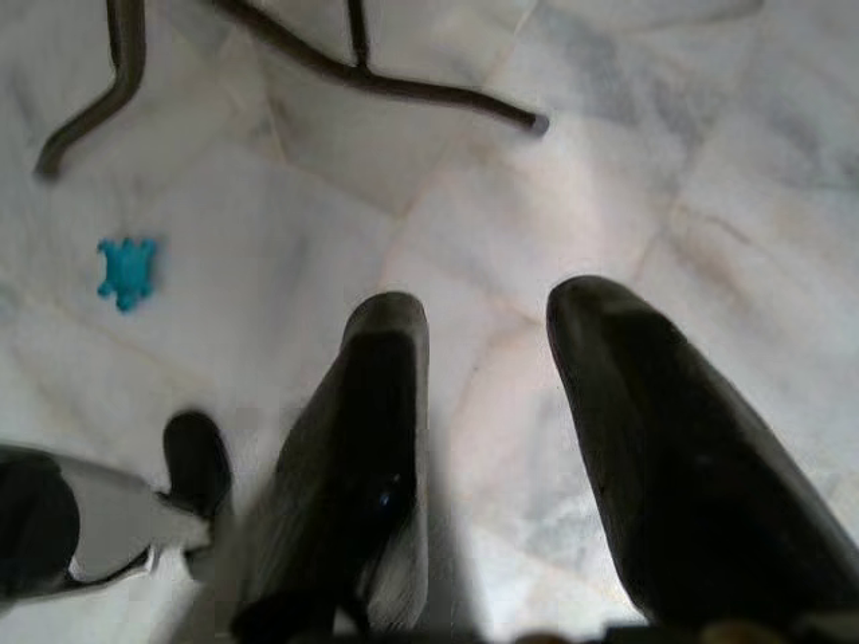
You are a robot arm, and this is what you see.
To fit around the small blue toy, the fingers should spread 0.058 m.
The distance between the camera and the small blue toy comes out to 0.651 m.
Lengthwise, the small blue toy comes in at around 0.090 m.
